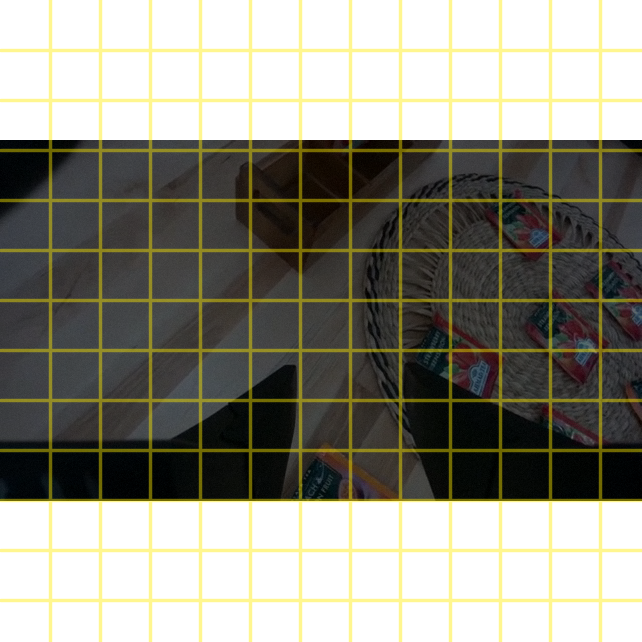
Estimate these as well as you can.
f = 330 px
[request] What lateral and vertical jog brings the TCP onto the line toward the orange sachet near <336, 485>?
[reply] 0.001 meters to the left, 0.128 meters down
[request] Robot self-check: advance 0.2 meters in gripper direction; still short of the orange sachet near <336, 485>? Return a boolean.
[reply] false
